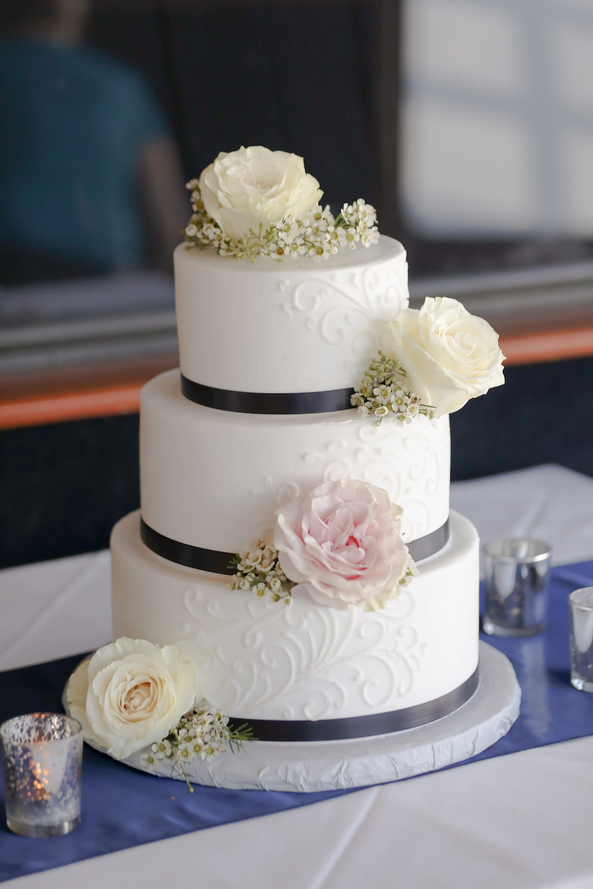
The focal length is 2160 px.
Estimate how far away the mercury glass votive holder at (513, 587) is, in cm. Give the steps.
Opposite edges: (516, 537), (516, 636)
True size ≈ 7.0 cm
Apparent size = 636 - 537 = 99 px
Distance from the camera = focal length * true size / apparent size = 2160 * 7.0 / 99 = 152.7 cm
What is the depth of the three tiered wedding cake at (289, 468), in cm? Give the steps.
Opposite edges: (282, 150), (282, 789)
True size ≈ 39.3 cm
Apparent size = 789 - 150 = 639 px
Distance from the camera = focal length * true size / apparent size = 2160 * 39.3 / 639 = 132.8 cm
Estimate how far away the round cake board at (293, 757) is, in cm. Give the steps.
Opposite edges: (68, 714), (520, 699)
True size ≈ 27.6 cm
Apparent size = sqrt((520 - 68)^2 + (714 - 699)^2) = 452 px
Distance from the camera = focal length * true size / apparent size = 2160 * 27.6 / 452 = 131.9 cm
